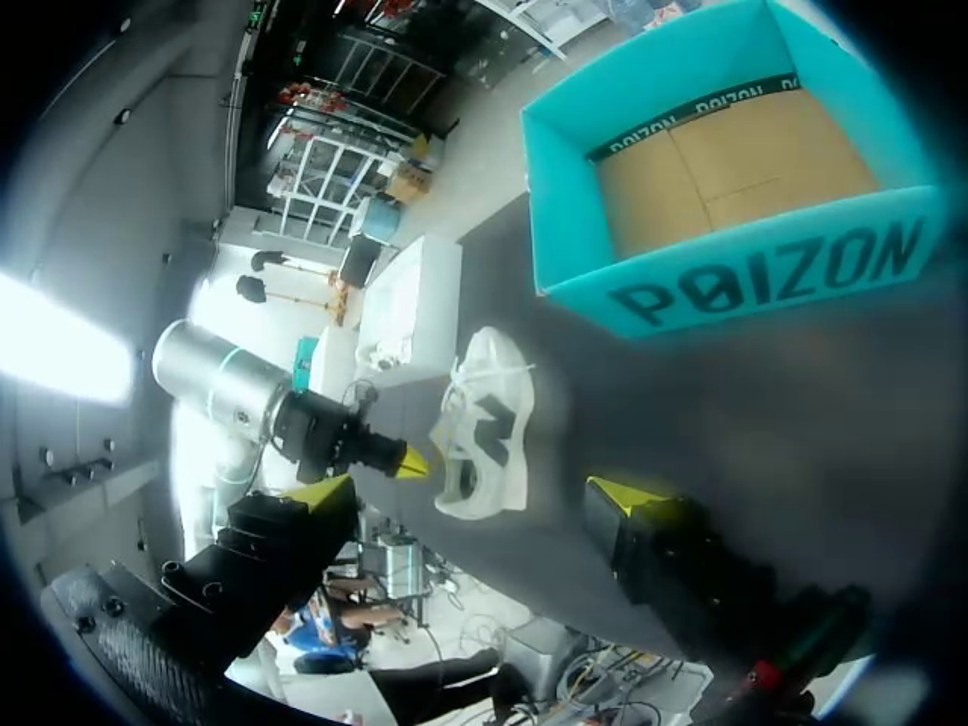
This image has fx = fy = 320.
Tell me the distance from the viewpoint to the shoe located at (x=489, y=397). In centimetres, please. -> 44.5 centimetres
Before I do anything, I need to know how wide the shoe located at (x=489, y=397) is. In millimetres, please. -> 122 millimetres
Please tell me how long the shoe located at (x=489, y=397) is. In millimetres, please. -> 276 millimetres
